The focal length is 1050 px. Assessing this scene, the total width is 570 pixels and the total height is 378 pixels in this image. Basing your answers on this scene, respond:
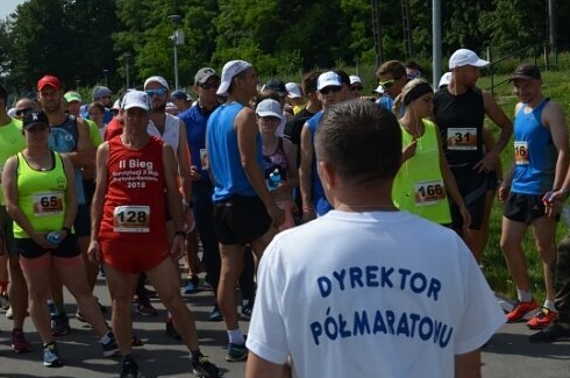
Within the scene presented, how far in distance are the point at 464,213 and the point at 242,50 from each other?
69.9 meters

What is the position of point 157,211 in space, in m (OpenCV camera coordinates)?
(-0.88, 0.15, 7.23)

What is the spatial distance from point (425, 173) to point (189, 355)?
230 centimetres

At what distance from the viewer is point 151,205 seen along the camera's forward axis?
7200 millimetres

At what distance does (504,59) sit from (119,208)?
39177 mm

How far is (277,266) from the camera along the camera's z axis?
8.64 ft

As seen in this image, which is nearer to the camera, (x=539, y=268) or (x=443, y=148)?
(x=443, y=148)

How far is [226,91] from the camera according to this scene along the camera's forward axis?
7834 millimetres

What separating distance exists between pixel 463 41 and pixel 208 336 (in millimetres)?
60661

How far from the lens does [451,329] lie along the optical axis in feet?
8.89

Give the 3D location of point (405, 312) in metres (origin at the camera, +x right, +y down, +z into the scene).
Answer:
(0.30, 0.31, 2.62)

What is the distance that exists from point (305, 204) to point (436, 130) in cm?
127

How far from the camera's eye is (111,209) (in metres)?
7.23

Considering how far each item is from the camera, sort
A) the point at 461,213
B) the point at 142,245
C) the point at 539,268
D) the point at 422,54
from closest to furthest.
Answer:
1. the point at 142,245
2. the point at 461,213
3. the point at 539,268
4. the point at 422,54

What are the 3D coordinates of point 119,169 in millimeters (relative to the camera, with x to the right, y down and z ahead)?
(-1152, -137, 7243)

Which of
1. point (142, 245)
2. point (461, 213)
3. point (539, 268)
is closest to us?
point (142, 245)

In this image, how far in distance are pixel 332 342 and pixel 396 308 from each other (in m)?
0.18

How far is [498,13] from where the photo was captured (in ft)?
208

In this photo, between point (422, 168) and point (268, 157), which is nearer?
point (422, 168)

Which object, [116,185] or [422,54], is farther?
[422,54]

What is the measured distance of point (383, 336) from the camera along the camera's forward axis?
2611 millimetres

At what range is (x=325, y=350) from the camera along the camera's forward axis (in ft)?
8.63

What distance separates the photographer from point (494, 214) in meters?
14.7
